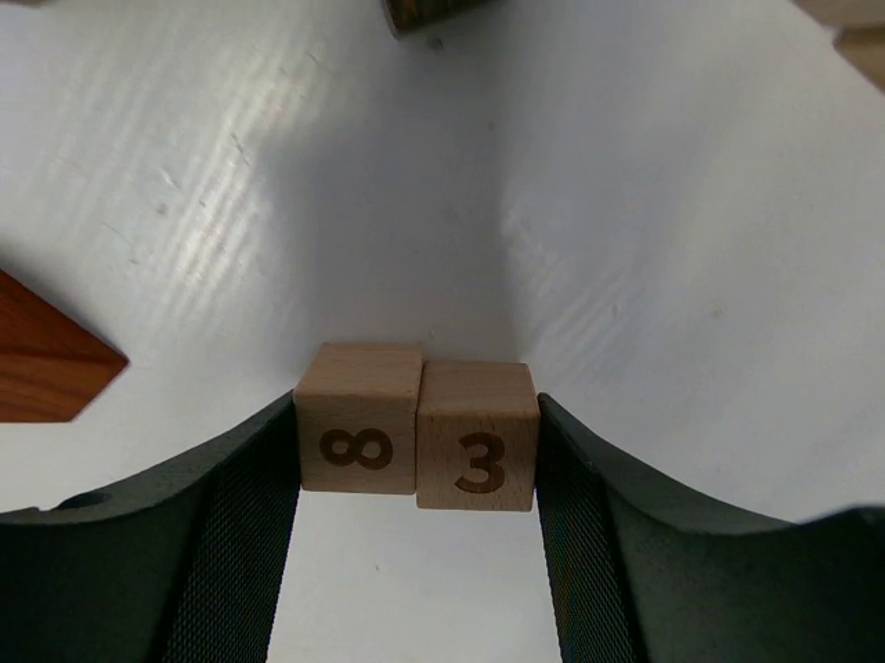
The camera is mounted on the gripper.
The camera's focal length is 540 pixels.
State whether the pale tan block @ (477, 408) appears left or right of the gripper.
Answer:
right
Camera-to-pale tan block @ (477, 408) range?
Answer:
roughly 12.9 cm
